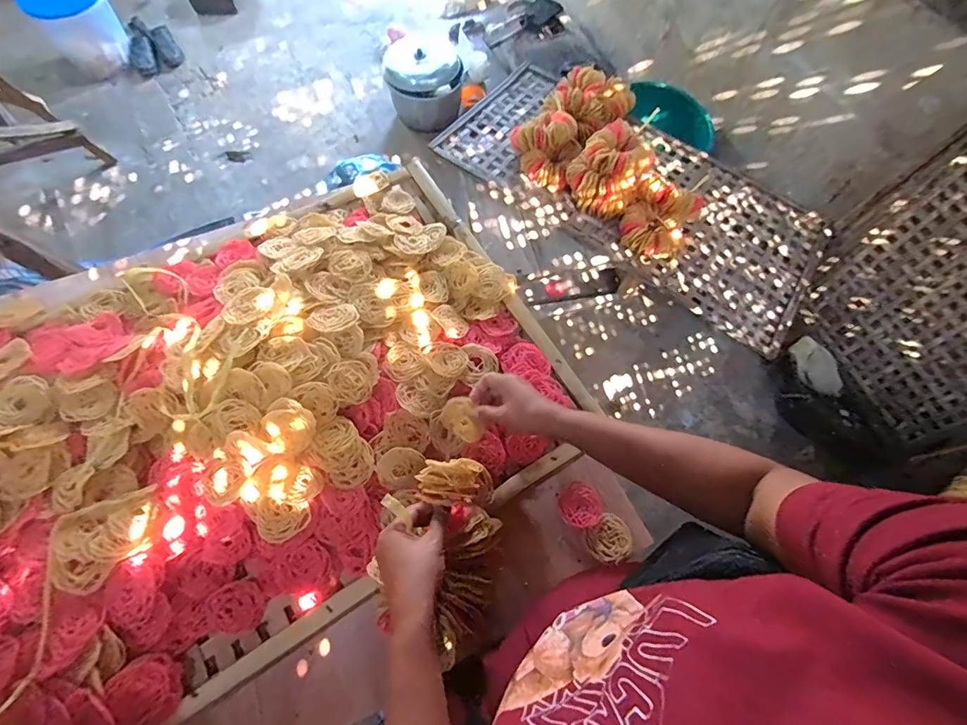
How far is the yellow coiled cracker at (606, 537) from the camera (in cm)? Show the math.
Opposite edges: (608, 512), (608, 563)
True span ≈ 7.2 cm
Span in pixels = 563 − 512 = 51 px
Focal length ≈ 450 px
Depth = focal length × true span ÷ span in pixels = 450 × 7.2 ÷ 51 = 63.5 cm
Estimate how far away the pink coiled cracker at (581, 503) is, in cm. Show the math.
Opposite edges: (567, 485), (594, 526)
True span ≈ 7.0 cm
Span in pixels = √((594 − 567)² + (526 − 485)²) = 49 px
Depth = focal length × true span ÷ span in pixels = 450 × 7.0 ÷ 49 = 64.3 cm
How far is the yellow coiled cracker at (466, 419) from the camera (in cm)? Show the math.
Opposite edges: (453, 397), (473, 443)
True span ≈ 6.9 cm
Span in pixels = √((473 − 453)² + (443 − 397)²) = 50 px
Depth = focal length × true span ÷ span in pixels = 450 × 6.9 ÷ 50 = 62.1 cm
